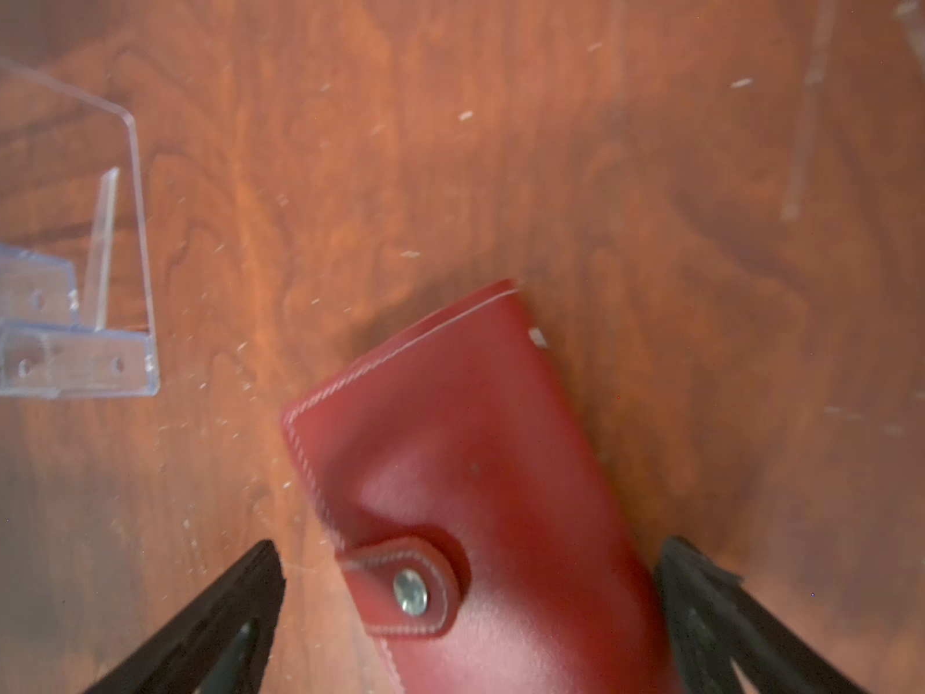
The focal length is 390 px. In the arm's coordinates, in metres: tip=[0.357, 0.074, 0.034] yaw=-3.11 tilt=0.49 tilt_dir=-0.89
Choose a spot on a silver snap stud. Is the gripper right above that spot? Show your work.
Silver snap stud: pixel (411, 594)
Where the gripper would land: (463, 561)
Offset right in the image ≈ -0.010 m
Offset up in the image ≈ -0.004 m
Image right, in the arm's axes = (cos(yaw), sin(yaw)) = (cos(-3.11), sin(-3.11)) = (-1.000, -0.032)
Image up, in the arm's axes = (-sin(yaw), cos(yaw)) = (0.032, -1.000)
Move = offset right · image right + offset up · image up = -0.010 · (-1.000, -0.032) + (-0.004) · (0.032, -1.000) = (0.010, 0.004) m
Target = tip + move = (0.357, 0.074) + (0.010, 0.004) = (0.367, 0.078) m
Distance to move = √(0.010² + 0.004²) = 0.011 m
Lined up (within 0.02 m)? 0.011 < 0.02, so yes
